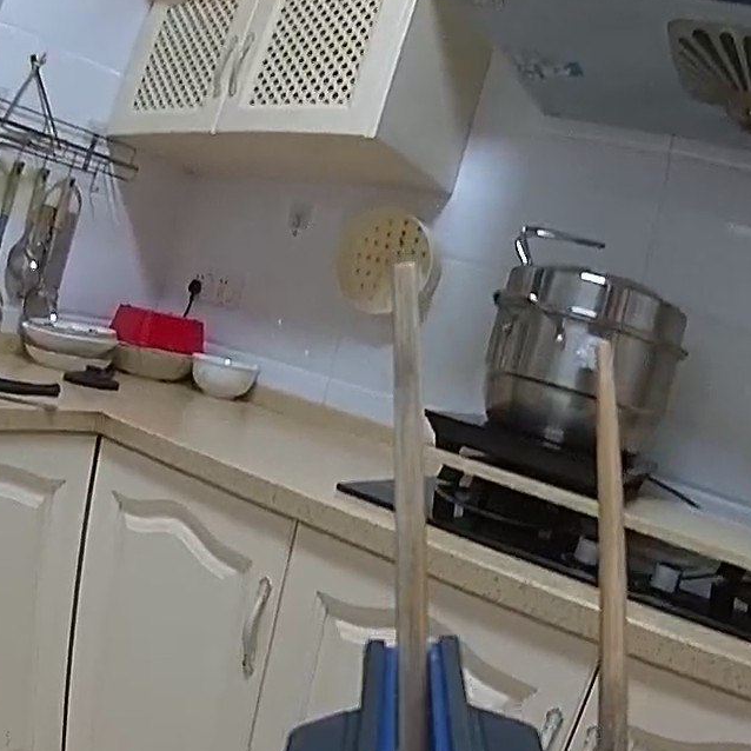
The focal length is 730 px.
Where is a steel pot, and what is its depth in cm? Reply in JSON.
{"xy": [558, 317], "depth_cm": 93.9}
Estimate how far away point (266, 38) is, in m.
1.229
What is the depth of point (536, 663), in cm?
76.2
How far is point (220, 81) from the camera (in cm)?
128.5
